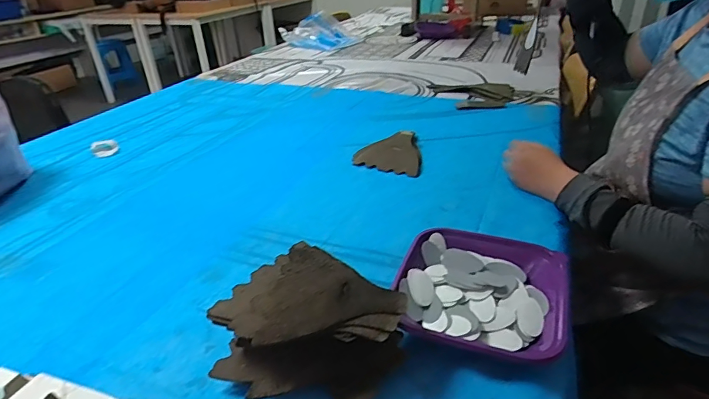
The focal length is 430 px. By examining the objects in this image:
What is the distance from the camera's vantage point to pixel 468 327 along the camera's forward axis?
17.40 inches

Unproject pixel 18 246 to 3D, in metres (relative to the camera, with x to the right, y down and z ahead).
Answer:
(-0.502, 0.070, 0.661)

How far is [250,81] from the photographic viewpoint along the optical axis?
4.569 feet

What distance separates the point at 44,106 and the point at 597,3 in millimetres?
1766

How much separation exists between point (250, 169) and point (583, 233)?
0.586 m

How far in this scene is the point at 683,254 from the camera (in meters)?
0.543

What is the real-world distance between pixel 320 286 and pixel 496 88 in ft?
3.143

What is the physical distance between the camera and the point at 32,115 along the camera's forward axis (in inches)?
61.54

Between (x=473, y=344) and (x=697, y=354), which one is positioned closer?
(x=473, y=344)

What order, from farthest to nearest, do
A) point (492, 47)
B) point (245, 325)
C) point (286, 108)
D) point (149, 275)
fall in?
point (492, 47) → point (286, 108) → point (149, 275) → point (245, 325)

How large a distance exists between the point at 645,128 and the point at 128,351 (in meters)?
0.749

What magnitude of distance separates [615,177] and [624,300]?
0.201 m

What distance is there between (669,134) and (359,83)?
87.3 cm

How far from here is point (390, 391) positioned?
1.354 feet

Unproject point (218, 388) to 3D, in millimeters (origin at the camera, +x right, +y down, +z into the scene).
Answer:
(-133, 185, 431)

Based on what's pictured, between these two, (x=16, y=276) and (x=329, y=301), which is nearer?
(x=329, y=301)

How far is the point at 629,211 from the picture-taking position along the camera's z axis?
595 mm

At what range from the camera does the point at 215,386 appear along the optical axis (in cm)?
43.3

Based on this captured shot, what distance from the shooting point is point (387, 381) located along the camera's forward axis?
0.419 metres

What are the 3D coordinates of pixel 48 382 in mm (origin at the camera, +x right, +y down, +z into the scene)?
(-301, 181, 437)

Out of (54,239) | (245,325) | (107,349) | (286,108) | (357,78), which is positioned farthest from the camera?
(357,78)

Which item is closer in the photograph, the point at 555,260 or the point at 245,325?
the point at 245,325

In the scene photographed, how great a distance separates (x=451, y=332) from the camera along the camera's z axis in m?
0.441
